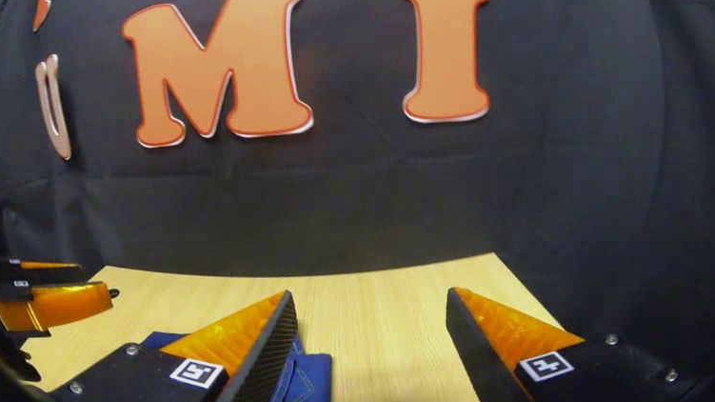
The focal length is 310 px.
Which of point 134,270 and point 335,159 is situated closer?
point 335,159

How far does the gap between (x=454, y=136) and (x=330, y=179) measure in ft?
0.819

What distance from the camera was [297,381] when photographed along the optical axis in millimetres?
360

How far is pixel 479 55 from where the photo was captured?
1.551ft

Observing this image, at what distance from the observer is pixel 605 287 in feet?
1.790

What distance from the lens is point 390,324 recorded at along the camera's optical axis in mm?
489

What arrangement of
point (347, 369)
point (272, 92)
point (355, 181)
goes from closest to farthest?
point (347, 369)
point (272, 92)
point (355, 181)

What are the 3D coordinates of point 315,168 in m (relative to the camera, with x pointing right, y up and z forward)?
(-0.076, 0.067, 0.548)

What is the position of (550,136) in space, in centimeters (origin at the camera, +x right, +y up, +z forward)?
(42.6, 14.7, 56.3)

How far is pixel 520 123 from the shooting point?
21.20 inches

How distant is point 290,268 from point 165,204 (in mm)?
319

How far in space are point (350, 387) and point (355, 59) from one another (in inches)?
22.76

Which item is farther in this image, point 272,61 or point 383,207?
point 383,207

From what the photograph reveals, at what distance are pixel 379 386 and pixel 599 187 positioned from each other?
0.619 m

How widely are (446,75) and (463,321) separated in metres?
0.495

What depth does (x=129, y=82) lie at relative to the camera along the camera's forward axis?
17.11 inches

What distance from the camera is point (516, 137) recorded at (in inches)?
21.72

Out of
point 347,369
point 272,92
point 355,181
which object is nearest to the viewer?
point 347,369

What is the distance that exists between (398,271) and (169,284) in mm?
543

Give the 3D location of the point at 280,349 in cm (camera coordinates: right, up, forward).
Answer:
(-3.4, -7.5, 11.8)

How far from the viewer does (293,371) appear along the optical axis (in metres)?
0.380

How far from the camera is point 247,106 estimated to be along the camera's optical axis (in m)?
0.480

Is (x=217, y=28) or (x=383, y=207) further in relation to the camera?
(x=383, y=207)
